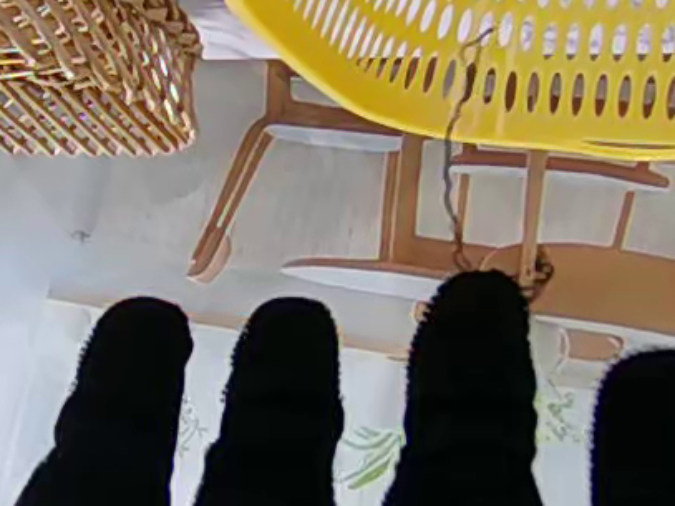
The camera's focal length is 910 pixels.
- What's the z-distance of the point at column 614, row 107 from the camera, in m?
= 0.293
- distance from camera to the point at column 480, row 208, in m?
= 0.721
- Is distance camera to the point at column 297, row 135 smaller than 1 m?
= yes
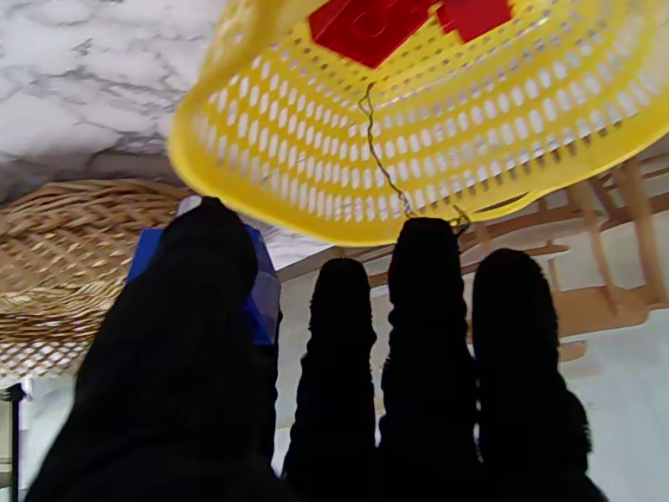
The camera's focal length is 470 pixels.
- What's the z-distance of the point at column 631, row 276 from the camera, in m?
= 0.575
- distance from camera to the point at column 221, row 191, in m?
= 0.177
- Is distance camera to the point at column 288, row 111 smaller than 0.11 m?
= no
